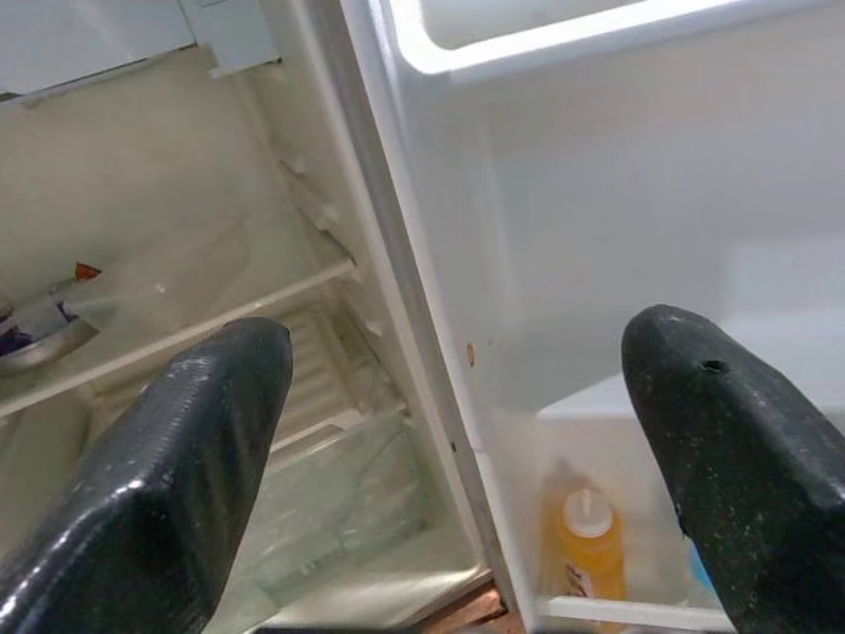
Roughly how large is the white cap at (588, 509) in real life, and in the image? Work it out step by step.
Actual size ≈ 3.6 cm
Edges: (588, 489), (588, 536)
Size in the image = 536 − 489 = 47 px
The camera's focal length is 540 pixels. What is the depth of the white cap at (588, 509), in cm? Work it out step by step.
Depth = focal length × actual size / size in the image = 540 × 3.6 / 47 = 41.4 cm
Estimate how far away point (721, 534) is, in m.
0.072
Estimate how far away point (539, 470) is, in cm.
39.2
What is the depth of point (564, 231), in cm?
30.6
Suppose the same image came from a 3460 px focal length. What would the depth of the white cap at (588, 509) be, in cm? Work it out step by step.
Depth = focal length × actual size / size in the image = 3460 × 3.6 / 47 = 265.0 cm
